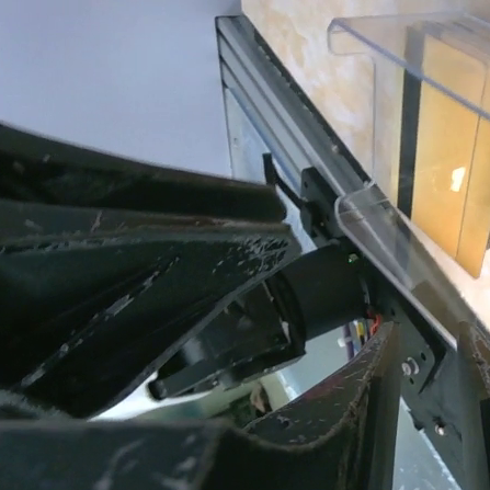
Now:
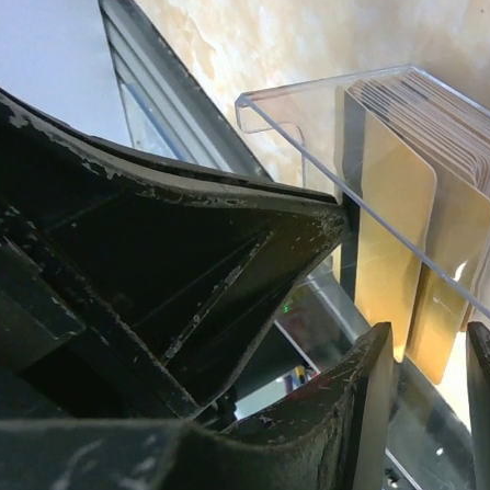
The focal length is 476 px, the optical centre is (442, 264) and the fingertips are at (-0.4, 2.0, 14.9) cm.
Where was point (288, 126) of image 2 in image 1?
[371, 41]
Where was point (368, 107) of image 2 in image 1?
[427, 33]
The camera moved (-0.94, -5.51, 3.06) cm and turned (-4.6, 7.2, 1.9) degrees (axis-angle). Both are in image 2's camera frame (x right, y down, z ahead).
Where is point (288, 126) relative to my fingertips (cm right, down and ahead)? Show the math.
Same point in image 1: (371, 41)
Lens distortion: small
Corrected for the turn = (371, 41) rotated by (4.6, -7.2, -1.9) degrees = (295, -11)
Disparity in y = -11 - 126 = -137 px
Pixels from centre = -11 - 264 = -275 px
Depth = (focal length × move down - pixels from centre × move ahead) / disparity = (476 × (-5.51) - (-275) × 3.06) / (-137) = (-2622.76 - (-841.5)) / (-137) = -1781.26 / (-137) = 13.0 cm
Right of the camera = (x - centre x) × depth / focal length = (288 - 442) × 13.0 / 476 = -4.2 cm
Down from the camera = (y - centre y) × depth / focal length = (126 - 264) × 13.0 / 476 = -3.8 cm
From the fingertips = (right, down, depth) - fingertips = (-4.2, -3.8, 13.0) - (-0.4, 2.0, 14.9) = (-3.8, -5.8, -1.9) cm
Would closing now pinch that exact spot? no
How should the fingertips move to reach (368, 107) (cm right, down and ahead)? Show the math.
Same point in image 1: (427, 33)
Lens distortion: small
Corrected for the turn = (427, 33) rotated by (4.6, -7.2, -1.9) degrees = (356, -18)
Disparity in y = -18 - 107 = -125 px
Pixels from centre = -18 - 264 = -282 px
Depth = (focal length × move down - pixels from centre × move ahead) / disparity = (476 × (-5.51) - (-282) × 3.06) / (-125) = (-2622.76 - (-862.92)) / (-125) = -1759.84 / (-125) = 14.1 cm
Right of the camera = (x - centre x) × depth / focal length = (368 - 442) × 14.1 / 476 = -2.2 cm
Down from the camera = (y - centre y) × depth / focal length = (107 - 264) × 14.1 / 476 = -4.7 cm
From the fingertips = (right, down, depth) - fingertips = (-2.2, -4.7, 14.1) - (-0.4, 2.0, 14.9) = (-1.8, -6.7, -0.8) cm
Would closing now pinch that exact spot? no
